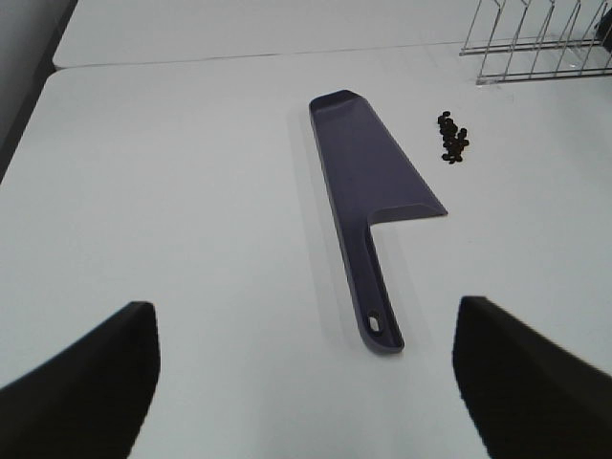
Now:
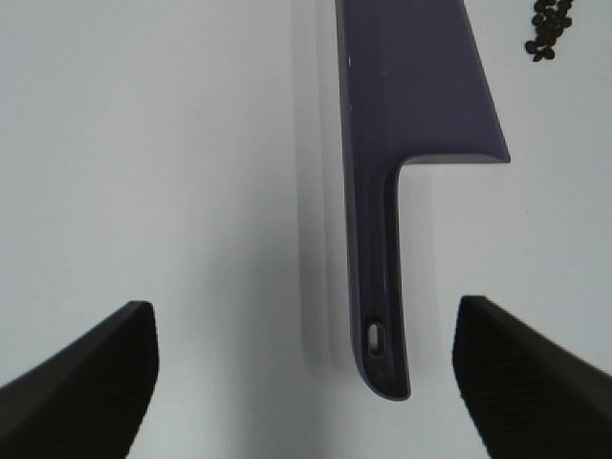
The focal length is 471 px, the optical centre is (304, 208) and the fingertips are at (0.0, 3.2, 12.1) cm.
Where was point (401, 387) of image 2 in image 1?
[397, 345]
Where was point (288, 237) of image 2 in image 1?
[303, 270]
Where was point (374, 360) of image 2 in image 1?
[376, 337]
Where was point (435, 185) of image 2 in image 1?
[400, 233]
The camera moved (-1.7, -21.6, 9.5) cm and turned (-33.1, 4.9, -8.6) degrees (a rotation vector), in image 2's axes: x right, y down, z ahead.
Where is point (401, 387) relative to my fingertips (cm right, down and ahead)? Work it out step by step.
In image 1: (397, 345)
Lens distortion: small
Corrected for the turn = (397, 345) rotated by (33.1, -4.9, 8.6) degrees = (354, 75)
Parallax in y = 75 - 387 = -312 px
Pixels from centre = 75 - 208 = -133 px
Depth = (focal length * move down - pixels from centre * move ahead) / parallax = (471 * (-21.6) - (-133) * 9.5) / (-312) = (-10173.6 - (-1263.5)) / (-312) = -8910.1 / (-312) = 28.6 cm
Right of the camera = (x - centre x) * depth / focal length = (401 - 304) * 28.6 / 471 = 5.9 cm
Down from the camera = (y - centre y) * depth / focal length = (387 - 208) * 28.6 / 471 = 10.9 cm
Offset = (right, down, depth) - fingertips = (5.9, 10.9, 28.6) - (0.0, 3.2, 12.1) = (5.9, 7.7, 16.5) cm
If I closed now, would that point be between the fingertips? no
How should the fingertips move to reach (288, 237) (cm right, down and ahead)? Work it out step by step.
In image 1: (303, 270)
Lens distortion: small
Corrected for the turn = (303, 270) rotated by (33.1, -4.9, 8.6) degrees = (272, -21)
Parallax in y = -21 - 237 = -258 px
Pixels from centre = -21 - 208 = -229 px
Depth = (focal length * move down - pixels from centre * move ahead) / parallax = (471 * (-21.6) - (-229) * 9.5) / (-258) = (-10173.6 - (-2175.5)) / (-258) = -7998.1 / (-258) = 31.0 cm
Right of the camera = (x - centre x) * depth / focal length = (288 - 304) * 31.0 / 471 = -1.1 cm
Down from the camera = (y - centre y) * depth / focal length = (237 - 208) * 31.0 / 471 = 1.9 cm
Offset = (right, down, depth) - fingertips = (-1.1, 1.9, 31.0) - (0.0, 3.2, 12.1) = (-1.1, -1.3, 18.9) cm
If I closed now, would that point be between the fingertips? no
